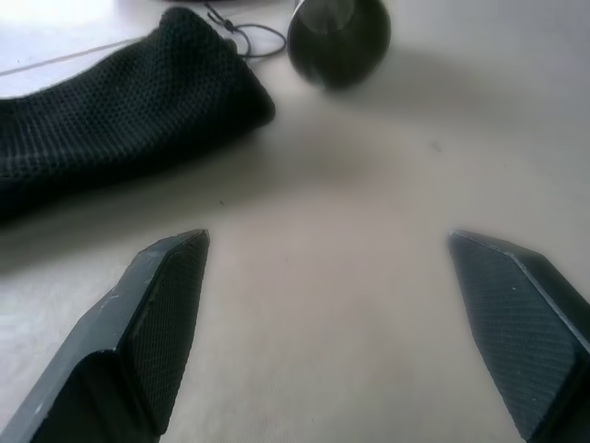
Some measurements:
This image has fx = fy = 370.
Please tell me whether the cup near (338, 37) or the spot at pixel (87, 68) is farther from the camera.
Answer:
the cup near (338, 37)
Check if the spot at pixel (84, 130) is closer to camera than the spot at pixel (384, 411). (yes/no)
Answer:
no
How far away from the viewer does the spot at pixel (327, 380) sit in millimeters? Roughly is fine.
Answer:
127 millimetres
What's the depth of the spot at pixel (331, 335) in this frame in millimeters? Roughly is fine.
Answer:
137 millimetres
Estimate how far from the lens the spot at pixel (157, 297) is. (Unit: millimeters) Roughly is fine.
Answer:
66 millimetres
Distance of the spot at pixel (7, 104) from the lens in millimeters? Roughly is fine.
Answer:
179 millimetres
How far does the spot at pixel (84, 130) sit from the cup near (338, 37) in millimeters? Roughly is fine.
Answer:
168 millimetres
